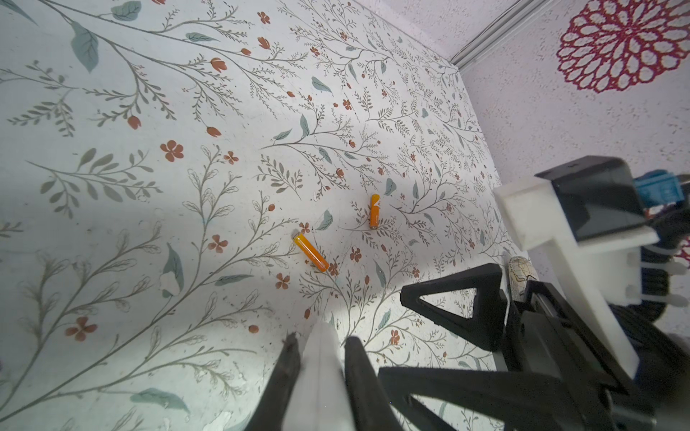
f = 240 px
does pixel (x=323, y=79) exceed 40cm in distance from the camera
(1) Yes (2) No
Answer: 2
